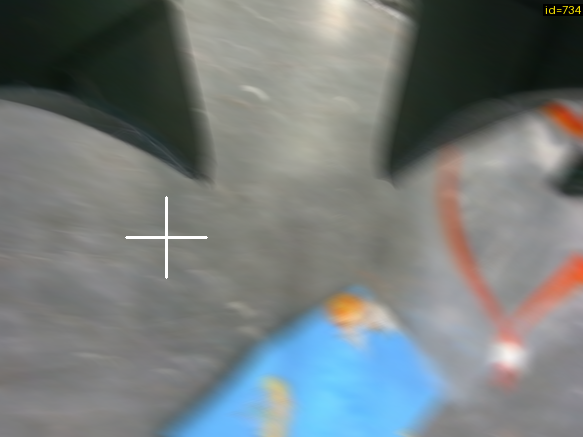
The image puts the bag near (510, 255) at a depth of 0.43 m.
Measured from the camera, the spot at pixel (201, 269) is 0.31 m away.
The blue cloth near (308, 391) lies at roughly 0.32 m from the camera.
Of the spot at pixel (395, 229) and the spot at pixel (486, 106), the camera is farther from the spot at pixel (395, 229).
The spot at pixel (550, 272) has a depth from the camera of 0.45 m.
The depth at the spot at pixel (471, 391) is 0.39 m.
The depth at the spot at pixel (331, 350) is 0.33 m.
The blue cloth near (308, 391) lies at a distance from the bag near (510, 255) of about 0.29 m.
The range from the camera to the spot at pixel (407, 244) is 0.38 m.
